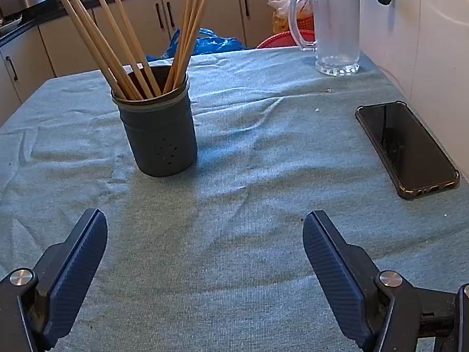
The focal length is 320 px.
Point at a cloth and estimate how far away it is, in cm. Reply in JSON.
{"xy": [236, 237], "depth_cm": 26.7}
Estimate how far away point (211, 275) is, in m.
0.238
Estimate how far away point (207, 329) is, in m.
0.197
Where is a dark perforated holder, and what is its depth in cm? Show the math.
Position in the image: (161, 134)
Edge pixels: (126, 136), (193, 122)
Apparent size = √((193 - 126)² + (136 - 122)²) = 68 px
Physical size ≈ 7.4 cm
Distance = focal length × physical size / apparent size = 320 × 7.4 / 68 = 34.8 cm
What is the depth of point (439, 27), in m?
0.426
